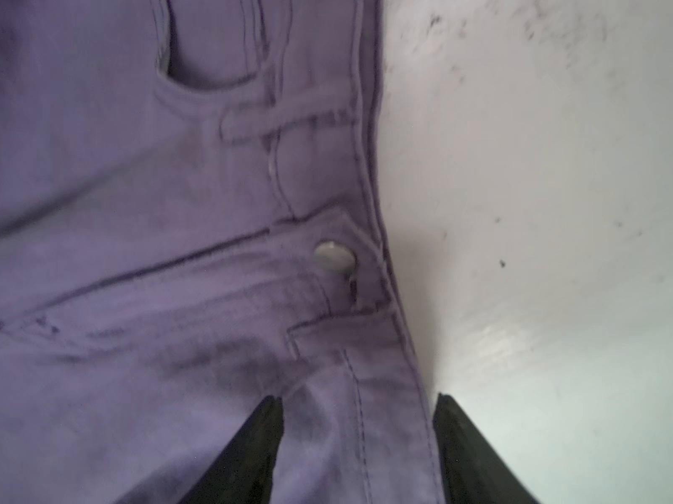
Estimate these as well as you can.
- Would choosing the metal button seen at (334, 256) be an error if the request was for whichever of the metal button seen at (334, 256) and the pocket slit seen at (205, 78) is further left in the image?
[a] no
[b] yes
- b
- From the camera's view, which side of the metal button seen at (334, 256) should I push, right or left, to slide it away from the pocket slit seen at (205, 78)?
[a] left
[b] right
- a
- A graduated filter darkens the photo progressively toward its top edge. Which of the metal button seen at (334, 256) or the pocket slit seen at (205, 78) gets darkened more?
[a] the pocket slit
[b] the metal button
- a
